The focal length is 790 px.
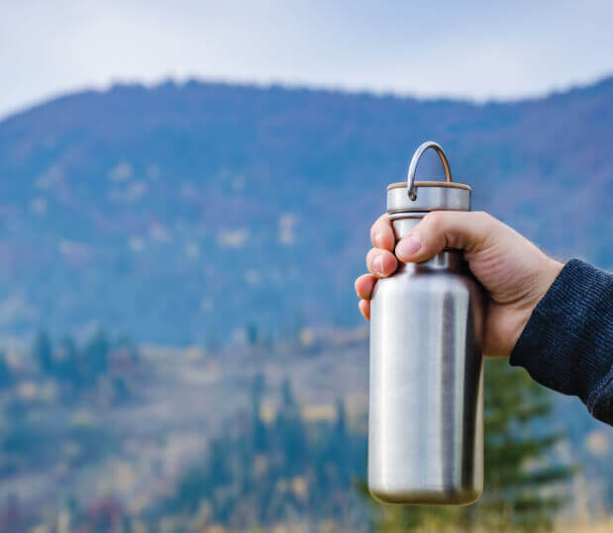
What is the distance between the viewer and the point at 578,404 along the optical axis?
91.6 ft

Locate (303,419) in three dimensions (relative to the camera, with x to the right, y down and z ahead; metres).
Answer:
(-0.13, 6.89, 35.50)

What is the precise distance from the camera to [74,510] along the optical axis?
33.4 m

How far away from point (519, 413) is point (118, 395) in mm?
34444

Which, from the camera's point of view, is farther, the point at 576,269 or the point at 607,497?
the point at 607,497

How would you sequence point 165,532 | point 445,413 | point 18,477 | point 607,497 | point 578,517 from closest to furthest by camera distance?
1. point 445,413
2. point 578,517
3. point 607,497
4. point 165,532
5. point 18,477

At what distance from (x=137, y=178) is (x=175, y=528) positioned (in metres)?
36.7

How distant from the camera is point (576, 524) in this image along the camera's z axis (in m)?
6.58

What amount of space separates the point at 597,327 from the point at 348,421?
31961 millimetres

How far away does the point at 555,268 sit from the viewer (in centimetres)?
185

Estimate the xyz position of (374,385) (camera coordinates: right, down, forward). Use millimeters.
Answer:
(141, 246, 1635)

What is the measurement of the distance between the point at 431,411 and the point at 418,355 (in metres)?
0.11

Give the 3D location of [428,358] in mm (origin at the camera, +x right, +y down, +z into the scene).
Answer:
(242, 183, 1572)

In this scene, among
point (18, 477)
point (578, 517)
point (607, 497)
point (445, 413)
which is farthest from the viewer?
point (18, 477)

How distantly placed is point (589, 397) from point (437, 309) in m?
0.42

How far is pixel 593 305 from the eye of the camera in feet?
5.60

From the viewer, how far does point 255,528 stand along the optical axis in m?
8.33

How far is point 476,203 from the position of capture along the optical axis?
2.26 metres

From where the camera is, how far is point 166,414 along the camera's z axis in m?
40.3

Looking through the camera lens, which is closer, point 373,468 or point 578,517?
point 373,468

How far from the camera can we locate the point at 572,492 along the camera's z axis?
7734mm

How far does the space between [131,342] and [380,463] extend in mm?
43623

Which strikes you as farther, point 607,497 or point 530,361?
point 607,497
